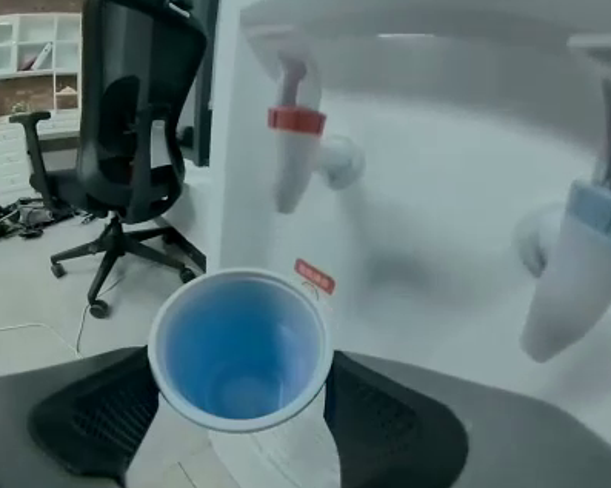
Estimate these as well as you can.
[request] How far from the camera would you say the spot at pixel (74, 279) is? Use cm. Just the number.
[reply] 67.0
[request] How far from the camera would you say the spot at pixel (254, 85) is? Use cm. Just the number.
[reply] 13.0
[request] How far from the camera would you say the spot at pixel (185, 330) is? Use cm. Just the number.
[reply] 8.8
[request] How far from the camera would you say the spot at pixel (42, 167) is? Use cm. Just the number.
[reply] 39.7
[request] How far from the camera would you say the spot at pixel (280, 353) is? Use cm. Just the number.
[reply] 10.2
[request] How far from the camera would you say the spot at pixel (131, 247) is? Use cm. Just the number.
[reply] 78.8
